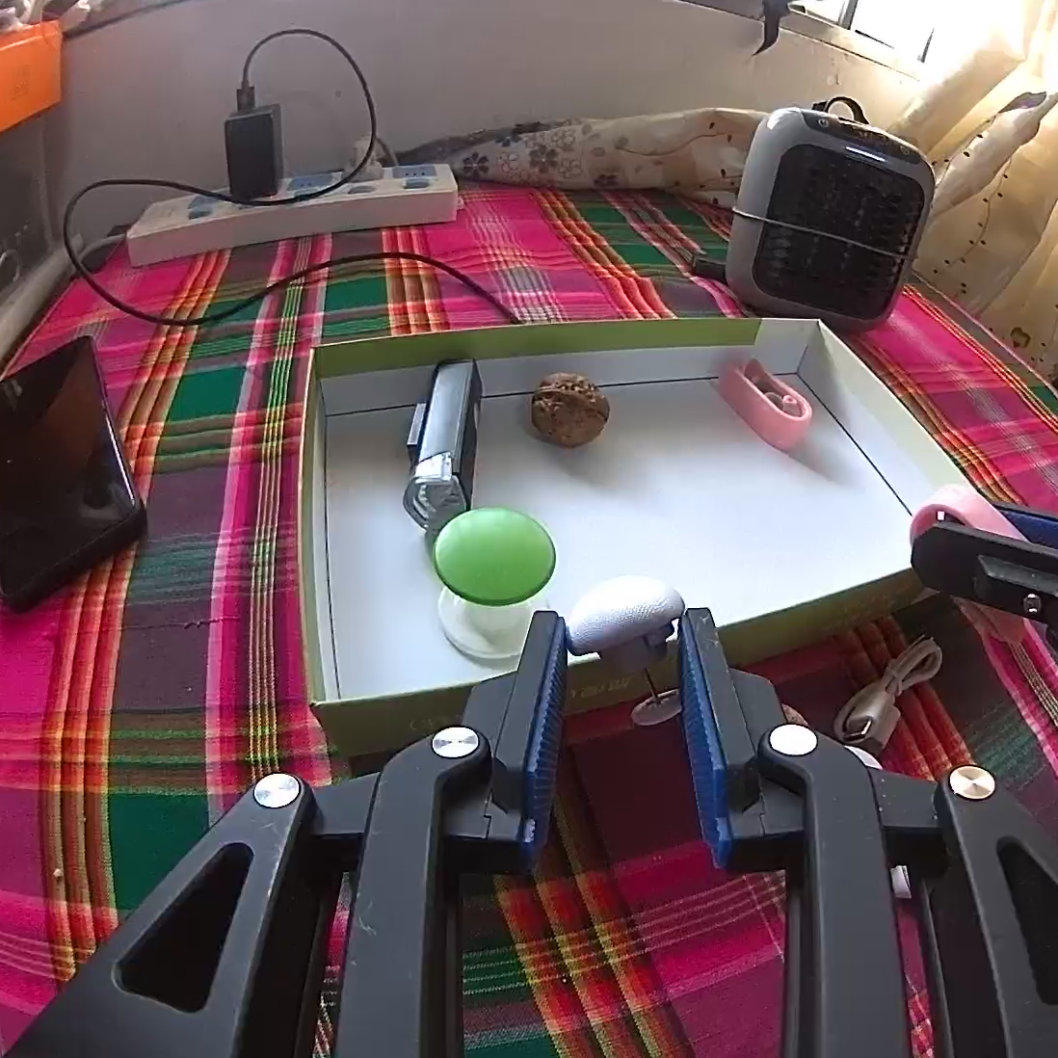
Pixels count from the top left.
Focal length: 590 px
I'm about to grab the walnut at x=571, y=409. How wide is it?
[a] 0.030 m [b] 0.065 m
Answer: [a] 0.030 m
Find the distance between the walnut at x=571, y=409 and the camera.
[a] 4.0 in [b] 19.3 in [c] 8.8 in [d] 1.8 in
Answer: [c] 8.8 in
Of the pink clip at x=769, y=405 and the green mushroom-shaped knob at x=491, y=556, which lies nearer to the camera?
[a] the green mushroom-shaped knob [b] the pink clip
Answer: [a] the green mushroom-shaped knob
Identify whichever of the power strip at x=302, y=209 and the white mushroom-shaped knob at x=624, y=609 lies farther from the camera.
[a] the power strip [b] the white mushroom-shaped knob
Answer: [a] the power strip
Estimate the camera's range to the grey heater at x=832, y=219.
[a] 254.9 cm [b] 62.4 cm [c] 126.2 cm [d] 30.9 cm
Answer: [d] 30.9 cm
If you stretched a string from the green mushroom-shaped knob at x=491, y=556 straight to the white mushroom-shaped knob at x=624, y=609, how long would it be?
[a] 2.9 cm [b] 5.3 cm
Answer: [b] 5.3 cm
